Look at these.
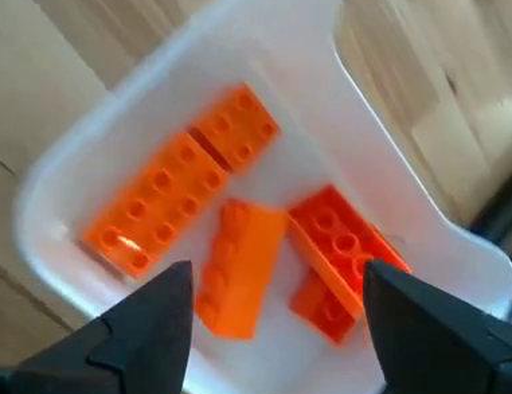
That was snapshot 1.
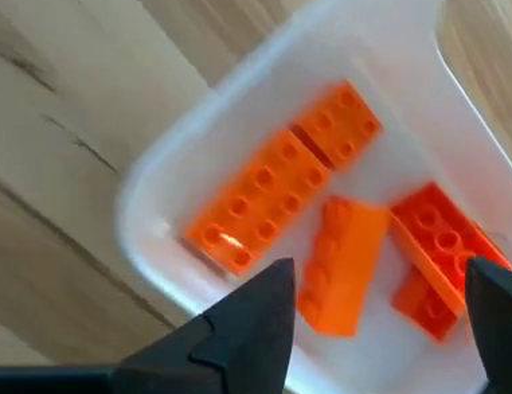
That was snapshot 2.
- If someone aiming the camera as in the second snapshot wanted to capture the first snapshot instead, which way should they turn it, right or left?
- Right.
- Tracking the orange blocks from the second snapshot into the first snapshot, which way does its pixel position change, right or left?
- Left.
